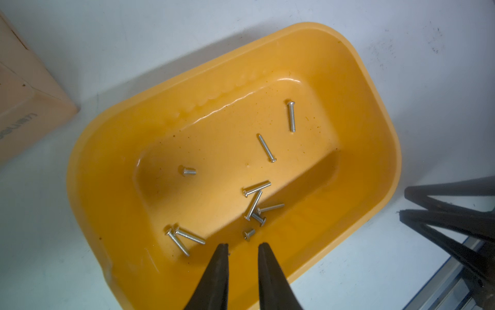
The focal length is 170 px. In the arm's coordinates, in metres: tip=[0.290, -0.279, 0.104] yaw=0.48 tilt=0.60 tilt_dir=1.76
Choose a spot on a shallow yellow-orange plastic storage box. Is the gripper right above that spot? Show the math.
Shallow yellow-orange plastic storage box: pixel (193, 123)
Going straight down, the gripper lands at: (228, 212)
Error right in the picture: about -0.038 m
Error up in the picture: about 0.090 m
Picture right, in the arm's axes = (cos(yaw), sin(yaw)) = (cos(0.48), sin(0.48)) = (0.887, 0.462)
Picture up, in the arm's axes = (-sin(yaw), cos(yaw)) = (-0.462, 0.887)
Move = error right * picture right + error up * picture up = -0.038 * (0.887, 0.462) + 0.090 * (-0.462, 0.887) = (-0.075, 0.062) m
New position = tip + move = (0.290, -0.279) + (-0.075, 0.062) = (0.215, -0.217) m
Distance to move = sqrt((-0.075)^2 + 0.062^2) = 0.097 m
Lined up (within 0.02 m)? 0.097 >= 0.02, so no
